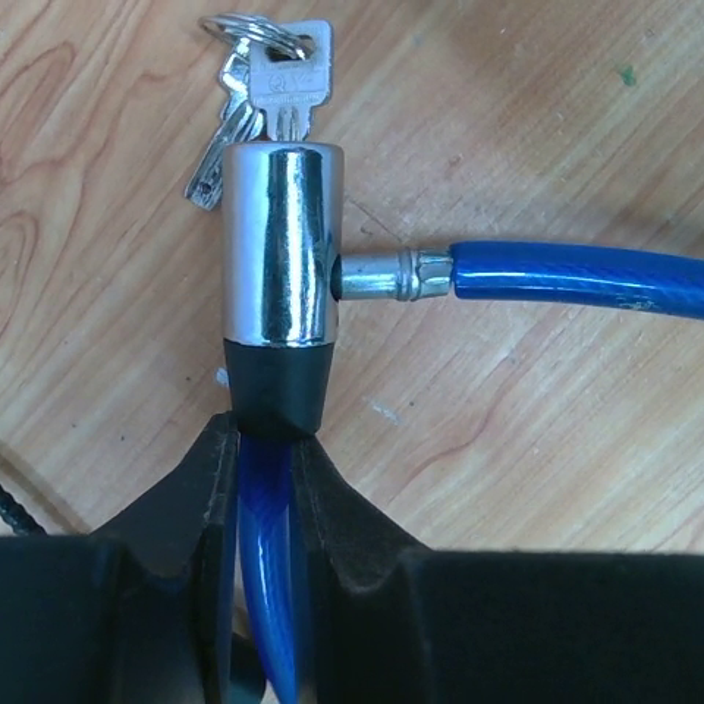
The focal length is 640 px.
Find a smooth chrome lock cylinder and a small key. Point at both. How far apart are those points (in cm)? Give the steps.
Smooth chrome lock cylinder: at (282, 175), depth ≈ 12.0 cm
Small key: at (291, 84), depth ≈ 13.2 cm
Difference in the image plane ≈ 2.2 cm
Depth difference = 13.2 − 12.0 = 1.2 cm
Total distance = √(difference in the image plane² + depth difference²) = √(2.2² + 1.2²) = 2.5 cm
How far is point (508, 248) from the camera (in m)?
0.13
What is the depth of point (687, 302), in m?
0.12
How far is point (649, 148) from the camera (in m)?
0.14
